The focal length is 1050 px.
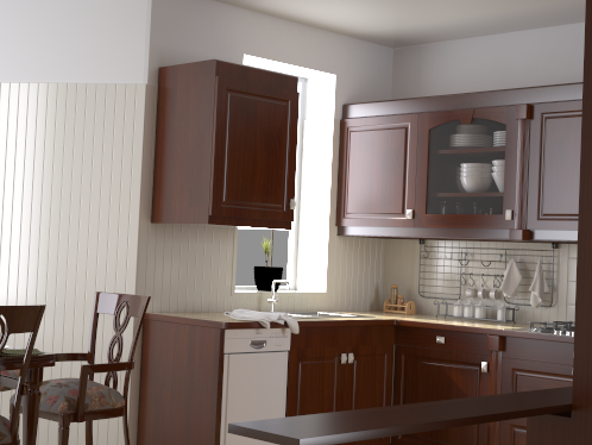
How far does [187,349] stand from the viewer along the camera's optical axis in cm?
494

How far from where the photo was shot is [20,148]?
5.32 meters

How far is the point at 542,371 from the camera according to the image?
198 inches

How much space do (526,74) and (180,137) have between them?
6.68 ft

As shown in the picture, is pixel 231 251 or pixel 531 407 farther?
pixel 231 251

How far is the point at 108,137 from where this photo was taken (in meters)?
5.22

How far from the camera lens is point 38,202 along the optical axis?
529 centimetres

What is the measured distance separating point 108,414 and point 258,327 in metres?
1.05

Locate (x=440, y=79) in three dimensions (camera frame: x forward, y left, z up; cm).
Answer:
(627, -86, 86)

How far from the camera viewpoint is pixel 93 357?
14.2 ft

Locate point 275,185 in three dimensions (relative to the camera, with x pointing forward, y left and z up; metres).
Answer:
(5.20, 0.10, 0.19)

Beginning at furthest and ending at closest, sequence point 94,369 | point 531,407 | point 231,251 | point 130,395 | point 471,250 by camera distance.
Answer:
point 471,250 > point 231,251 > point 130,395 > point 94,369 > point 531,407

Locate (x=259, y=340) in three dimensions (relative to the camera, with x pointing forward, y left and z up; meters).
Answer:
(4.95, 0.17, -0.56)

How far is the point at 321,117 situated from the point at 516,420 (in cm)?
215

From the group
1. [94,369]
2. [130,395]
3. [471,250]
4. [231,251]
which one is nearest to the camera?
[94,369]

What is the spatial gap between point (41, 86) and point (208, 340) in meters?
1.59

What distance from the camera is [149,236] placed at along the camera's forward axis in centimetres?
522

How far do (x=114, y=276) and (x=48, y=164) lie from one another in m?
0.67

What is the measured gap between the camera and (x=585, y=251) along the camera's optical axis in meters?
2.57

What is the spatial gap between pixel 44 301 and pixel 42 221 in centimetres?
40

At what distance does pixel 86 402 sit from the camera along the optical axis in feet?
13.0

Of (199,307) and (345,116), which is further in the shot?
(345,116)

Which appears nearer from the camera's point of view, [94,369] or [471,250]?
[94,369]
